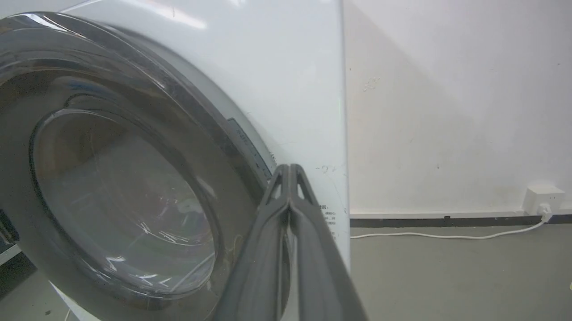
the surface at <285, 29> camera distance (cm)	17.9
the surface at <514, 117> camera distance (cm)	63.0
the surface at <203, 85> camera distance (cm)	18.7
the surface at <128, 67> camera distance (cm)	16.1
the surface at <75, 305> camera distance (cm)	42.5
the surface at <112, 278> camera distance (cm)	35.7
